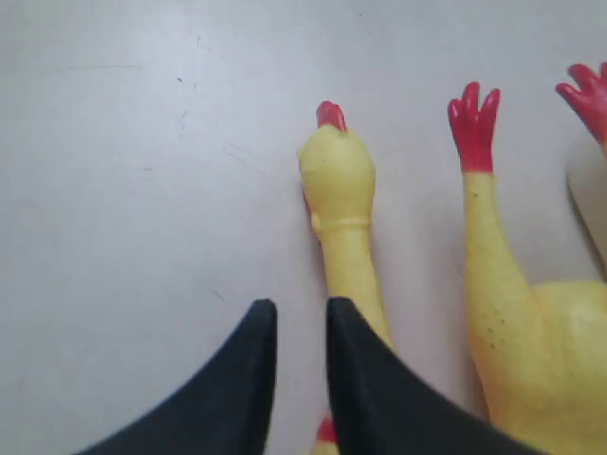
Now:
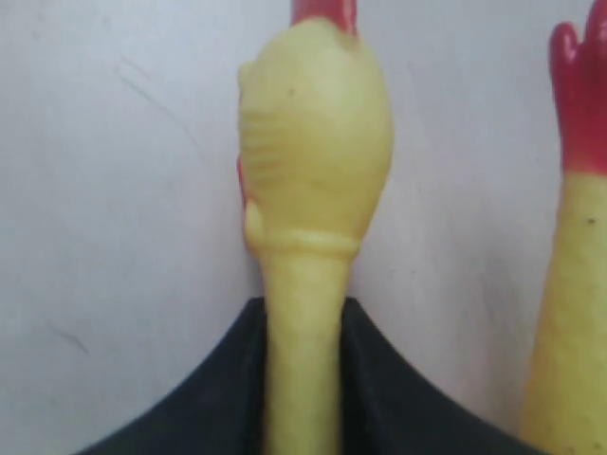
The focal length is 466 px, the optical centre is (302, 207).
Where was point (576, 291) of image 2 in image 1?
[474, 232]
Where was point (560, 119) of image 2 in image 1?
[457, 147]
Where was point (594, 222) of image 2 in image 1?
[477, 195]
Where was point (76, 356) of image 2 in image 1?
[221, 301]
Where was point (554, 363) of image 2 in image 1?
[470, 271]
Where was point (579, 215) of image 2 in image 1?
[471, 193]
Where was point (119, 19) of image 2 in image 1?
[222, 121]
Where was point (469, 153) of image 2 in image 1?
[436, 171]
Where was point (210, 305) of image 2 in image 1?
[287, 270]
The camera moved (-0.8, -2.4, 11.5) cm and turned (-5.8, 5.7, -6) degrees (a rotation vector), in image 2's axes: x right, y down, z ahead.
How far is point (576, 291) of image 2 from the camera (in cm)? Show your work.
In image 1: (474, 232)
Lens distortion: small
Without the rotation = (474, 232) rotated by (5.8, -5.7, 6) degrees = (422, 200)
Disparity in x = 422 − 576 = -154 px
Pixels from centre = 422 − 302 = 120 px
Depth = (focal length × move right − pixels from centre × move ahead) ÷ disparity = (466 × (-0.8) − 120 × 11.5) ÷ (-154) = (-372.8 − 1380) ÷ (-154) = -1752.8 ÷ (-154) = 11.4 cm
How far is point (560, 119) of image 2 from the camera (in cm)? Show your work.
In image 1: (457, 147)
Lens distortion: small
Without the rotation = (457, 147) rotated by (5.8, -5.7, 6) degrees = (417, 115)
Disparity in x = 417 − 560 = -143 px
Pixels from centre = 417 − 302 = 115 px
Depth = (focal length × move right − pixels from centre × move ahead) ÷ disparity = (466 × (-0.8) − 115 × 11.5) ÷ (-143) = (-372.8 − 1322.5) ÷ (-143) = -1695.3 ÷ (-143) = 11.9 cm
